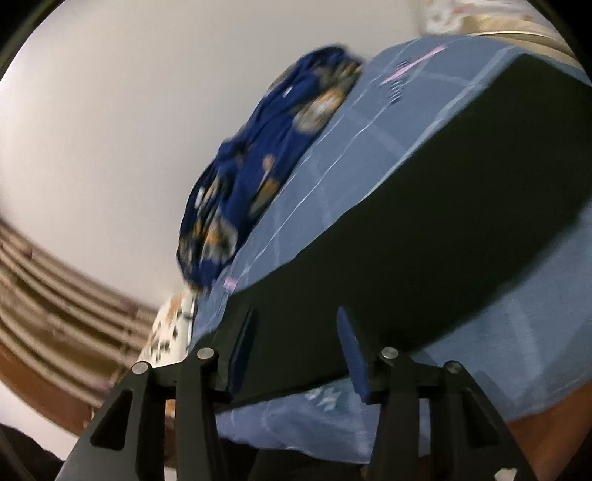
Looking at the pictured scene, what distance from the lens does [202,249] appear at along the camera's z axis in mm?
679

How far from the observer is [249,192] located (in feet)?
1.723

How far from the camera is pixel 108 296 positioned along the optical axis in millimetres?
1046

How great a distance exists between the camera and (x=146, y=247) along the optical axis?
0.901 meters

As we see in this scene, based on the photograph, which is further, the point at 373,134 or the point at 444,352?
the point at 373,134

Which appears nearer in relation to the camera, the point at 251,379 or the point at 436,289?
the point at 436,289

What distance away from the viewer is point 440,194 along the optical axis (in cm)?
15.2

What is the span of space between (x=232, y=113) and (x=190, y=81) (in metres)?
0.175

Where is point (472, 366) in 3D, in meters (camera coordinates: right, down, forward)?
(0.102, 0.065, 0.088)

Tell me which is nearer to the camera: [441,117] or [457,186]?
[457,186]

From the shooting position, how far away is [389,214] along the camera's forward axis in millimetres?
198

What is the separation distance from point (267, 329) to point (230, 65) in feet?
2.185

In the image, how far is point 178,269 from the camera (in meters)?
1.006

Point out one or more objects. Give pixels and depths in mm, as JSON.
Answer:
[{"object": "pants", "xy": [426, 229], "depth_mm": 155}]

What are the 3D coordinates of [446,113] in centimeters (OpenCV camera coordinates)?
(15.9, -14.5, 16.5)

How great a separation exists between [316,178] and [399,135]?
0.585ft

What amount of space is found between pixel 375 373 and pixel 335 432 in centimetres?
12.5

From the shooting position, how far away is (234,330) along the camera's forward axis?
0.094 m
